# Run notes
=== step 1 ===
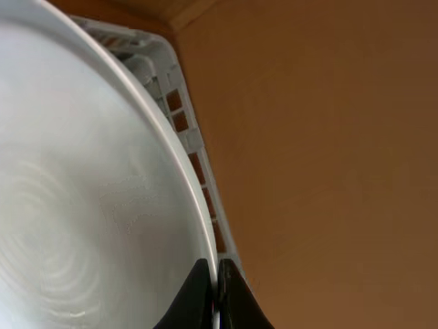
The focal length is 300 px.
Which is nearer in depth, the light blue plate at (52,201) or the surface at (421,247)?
The light blue plate at (52,201).
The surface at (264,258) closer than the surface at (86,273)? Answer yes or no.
No.
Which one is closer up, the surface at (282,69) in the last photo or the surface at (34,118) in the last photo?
The surface at (34,118) in the last photo.
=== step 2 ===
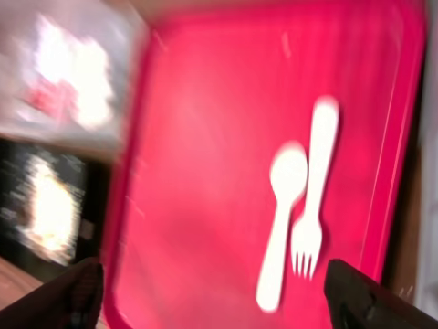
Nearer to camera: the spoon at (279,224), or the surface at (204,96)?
The spoon at (279,224).
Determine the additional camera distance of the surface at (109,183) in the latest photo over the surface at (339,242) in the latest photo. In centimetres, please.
13.2 cm.
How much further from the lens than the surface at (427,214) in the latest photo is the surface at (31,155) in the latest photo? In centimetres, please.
28.0 cm.
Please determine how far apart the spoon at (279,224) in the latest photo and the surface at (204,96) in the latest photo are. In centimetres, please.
16.1 cm.
